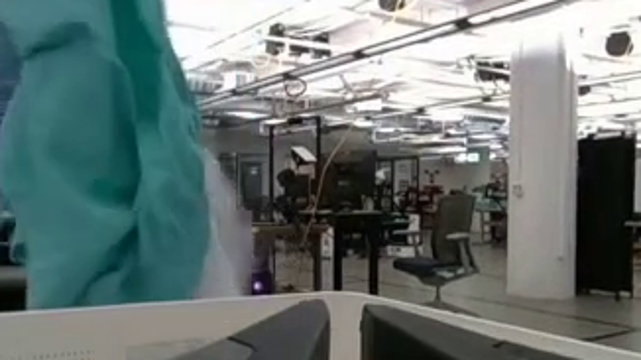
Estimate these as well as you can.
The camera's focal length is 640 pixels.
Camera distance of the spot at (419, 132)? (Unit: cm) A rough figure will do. About 627 cm.
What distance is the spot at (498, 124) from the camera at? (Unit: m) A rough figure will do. Depth: 6.39 m.
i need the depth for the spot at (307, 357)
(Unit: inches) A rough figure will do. About 3 in from the camera.
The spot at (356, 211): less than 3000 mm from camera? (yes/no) no
